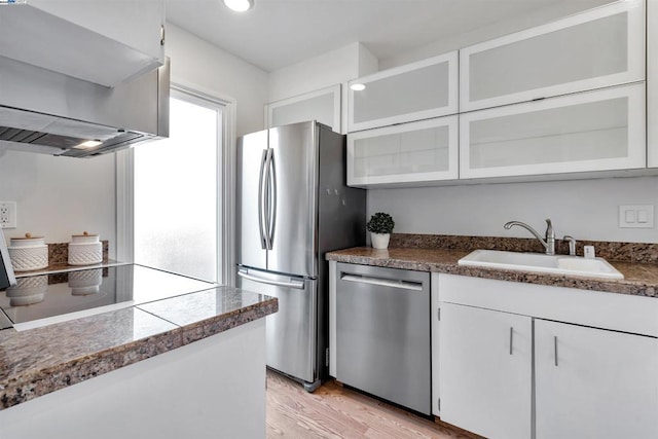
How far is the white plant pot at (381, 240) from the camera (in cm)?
232.8
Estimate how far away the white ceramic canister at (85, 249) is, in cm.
156.8
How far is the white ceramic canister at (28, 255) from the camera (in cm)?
137.2
